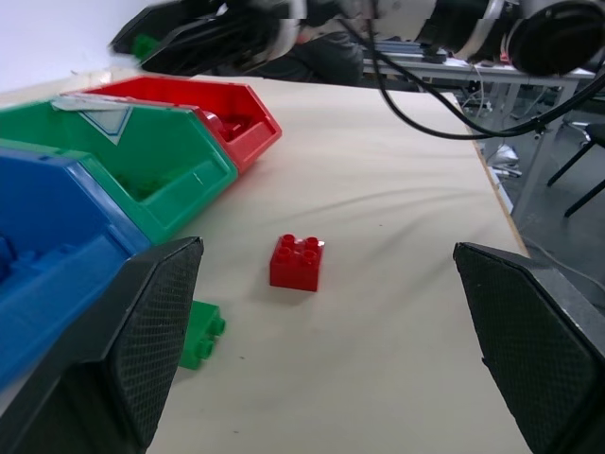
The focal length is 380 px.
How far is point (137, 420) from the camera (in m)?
0.06
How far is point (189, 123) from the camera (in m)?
0.29
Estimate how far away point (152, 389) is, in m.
0.07
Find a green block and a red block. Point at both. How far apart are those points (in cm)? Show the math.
Green block: pixel (206, 325), depth ≈ 18.5 cm
Red block: pixel (295, 265), depth ≈ 22.6 cm
Offset in the image plane ≈ 5.1 cm
Depth offset = 22.6 - 18.5 = 4.1 cm
Distance = sqrt(offset in the image plane^2 + depth offset^2) = sqrt(5.1^2 + 4.1^2) = 6.5 cm
